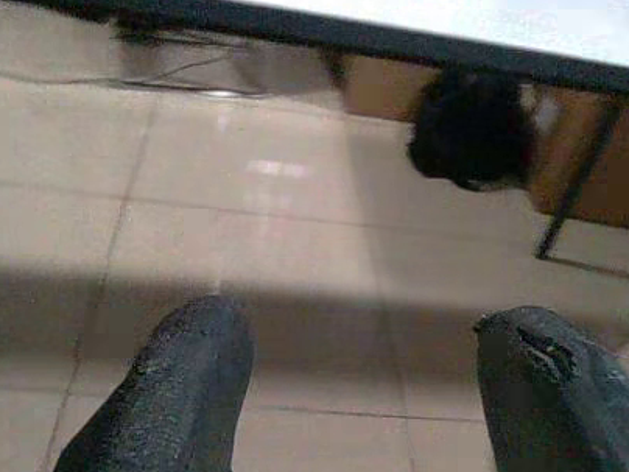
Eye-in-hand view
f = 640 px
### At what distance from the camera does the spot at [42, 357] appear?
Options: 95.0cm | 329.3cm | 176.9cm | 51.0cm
95.0cm

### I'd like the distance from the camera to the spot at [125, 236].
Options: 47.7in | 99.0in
47.7in

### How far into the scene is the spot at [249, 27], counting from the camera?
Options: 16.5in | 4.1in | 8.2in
16.5in

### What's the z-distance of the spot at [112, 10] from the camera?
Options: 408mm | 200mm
408mm

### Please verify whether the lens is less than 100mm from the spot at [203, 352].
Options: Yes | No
Yes

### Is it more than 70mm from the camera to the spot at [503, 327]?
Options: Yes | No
Yes

